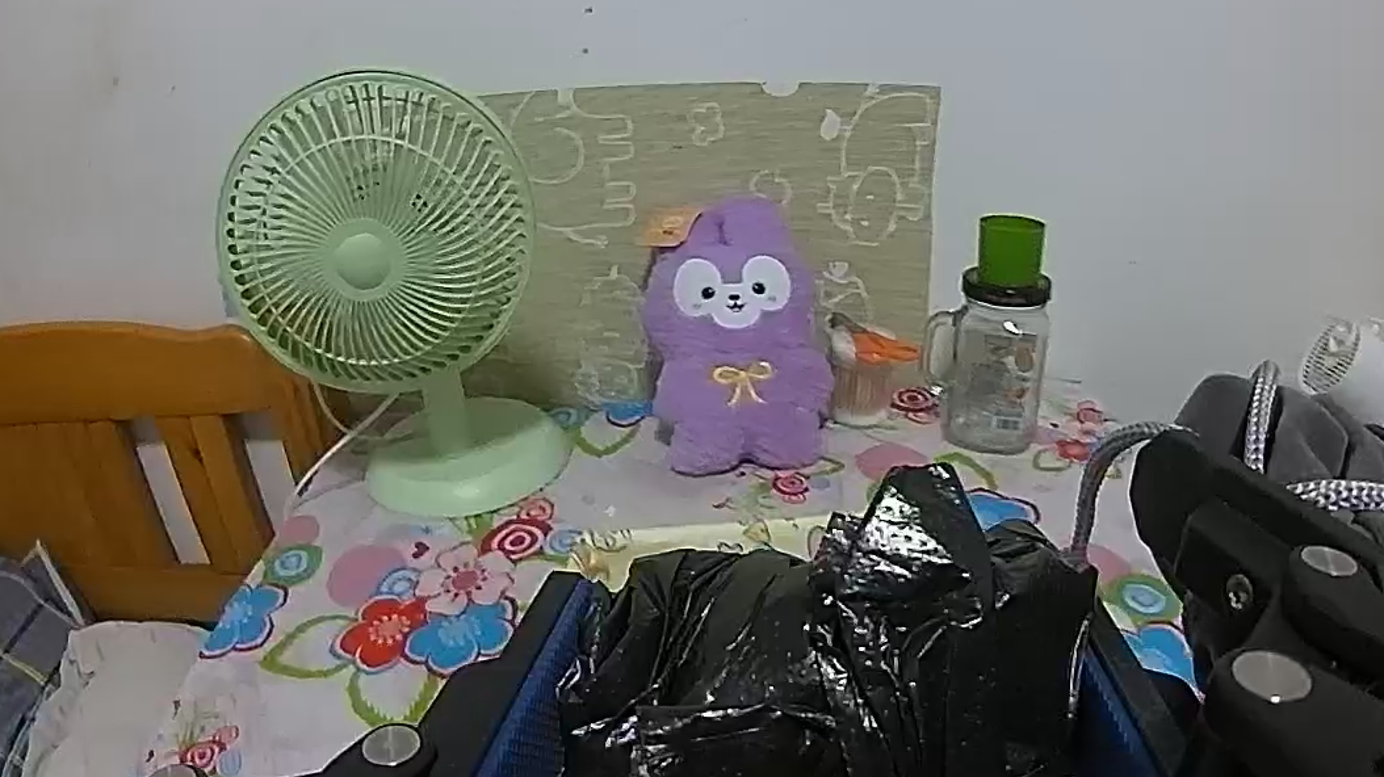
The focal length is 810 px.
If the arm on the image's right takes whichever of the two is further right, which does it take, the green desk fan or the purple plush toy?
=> The purple plush toy.
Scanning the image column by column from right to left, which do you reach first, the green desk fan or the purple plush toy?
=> The purple plush toy.
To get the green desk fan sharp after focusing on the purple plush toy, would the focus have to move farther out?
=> No.
